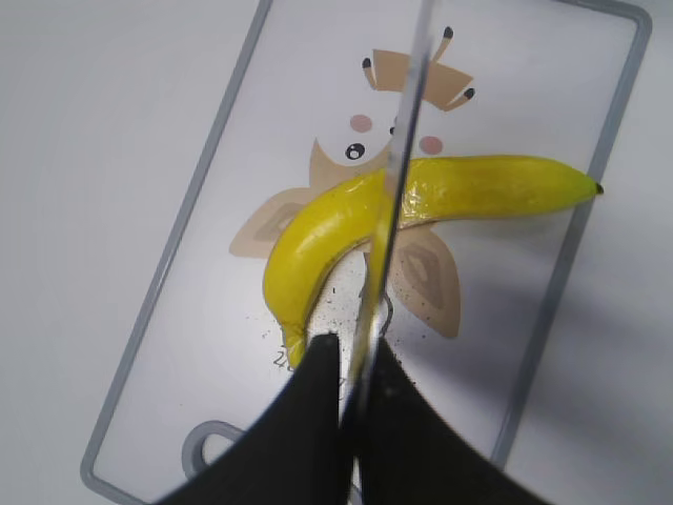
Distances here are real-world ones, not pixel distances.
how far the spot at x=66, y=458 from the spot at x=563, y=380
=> The distance is about 297 millimetres.
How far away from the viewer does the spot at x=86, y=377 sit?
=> Its depth is about 323 millimetres.
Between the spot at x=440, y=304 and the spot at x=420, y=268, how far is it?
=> My estimate is 23 millimetres.
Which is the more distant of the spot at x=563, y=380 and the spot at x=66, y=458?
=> The farther one is the spot at x=66, y=458.
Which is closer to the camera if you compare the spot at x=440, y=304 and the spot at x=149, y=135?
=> The spot at x=440, y=304 is the nearer one.
